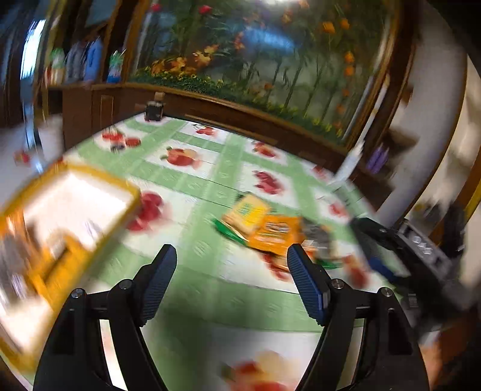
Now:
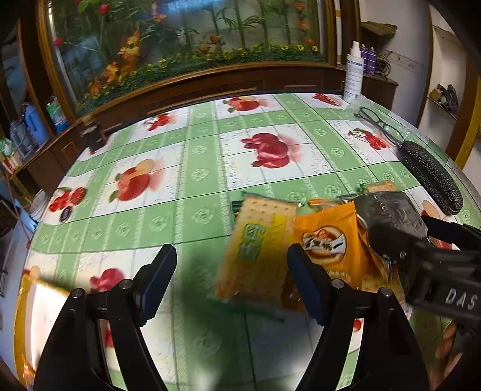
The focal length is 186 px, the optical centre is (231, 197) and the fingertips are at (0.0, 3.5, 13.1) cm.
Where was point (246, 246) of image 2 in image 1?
[242, 209]
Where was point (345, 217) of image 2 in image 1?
[294, 221]
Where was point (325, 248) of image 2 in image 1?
[277, 228]
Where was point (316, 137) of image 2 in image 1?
[297, 190]
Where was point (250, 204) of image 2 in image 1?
[250, 196]
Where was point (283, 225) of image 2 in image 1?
[261, 210]
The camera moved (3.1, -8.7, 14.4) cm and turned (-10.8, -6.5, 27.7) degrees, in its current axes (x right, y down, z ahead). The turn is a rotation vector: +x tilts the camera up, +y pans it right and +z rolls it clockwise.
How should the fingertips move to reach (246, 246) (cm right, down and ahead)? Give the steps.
Same point in image 1: (242, 209)
Lens distortion: small
Without the rotation = (242, 209) rotated by (10.8, 6.5, -27.7) degrees = (259, 163)
Disparity in y = 163 - 246 = -83 px
Pixels from centre = 163 - 197 = -34 px
Depth = (focal length * move down - pixels from centre * move ahead) / disparity = (186 * (-8.7) - (-34) * 14.4) / (-83) = (-1618.2 - (-489.6)) / (-83) = -1128.6 / (-83) = 13.6 cm
Right of the camera = (x - centre x) * depth / focal length = (246 - 231) * 13.6 / 186 = 1.1 cm
Down from the camera = (y - centre y) * depth / focal length = (246 - 197) * 13.6 / 186 = 3.6 cm
Offset = (right, down, depth) - fingertips = (1.1, 3.6, 13.6) - (0.0, 3.5, 13.1) = (1.1, 0.1, 0.5) cm
Between the fingers? yes
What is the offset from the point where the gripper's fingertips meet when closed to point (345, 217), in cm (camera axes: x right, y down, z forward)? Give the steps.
Same point in image 1: (294, 221)
Lens distortion: too large to triangulate
Estimated depth: about 13.0 cm
Right of the camera: about 9.3 cm
Down from the camera: about 1.7 cm
Offset = (right, down, depth) - fingertips = (9.3, 1.7, 13.0) - (0.0, 3.5, 13.1) = (9.3, -1.8, -0.1) cm
Between the fingers? no
